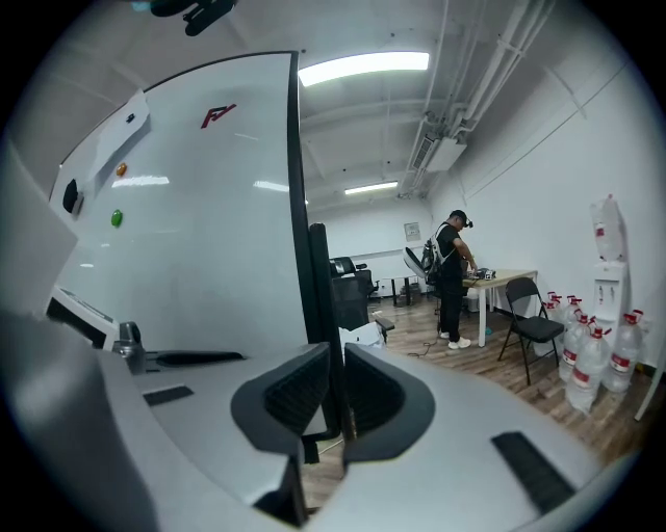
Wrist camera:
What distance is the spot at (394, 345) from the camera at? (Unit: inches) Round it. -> 80 inches
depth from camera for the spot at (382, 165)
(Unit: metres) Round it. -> 3.27 metres
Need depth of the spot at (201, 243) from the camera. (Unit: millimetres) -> 173 millimetres
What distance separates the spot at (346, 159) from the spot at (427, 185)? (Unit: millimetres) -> 2572 millimetres
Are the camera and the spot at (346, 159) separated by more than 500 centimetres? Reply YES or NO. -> NO
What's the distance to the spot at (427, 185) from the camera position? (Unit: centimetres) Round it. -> 389 centimetres
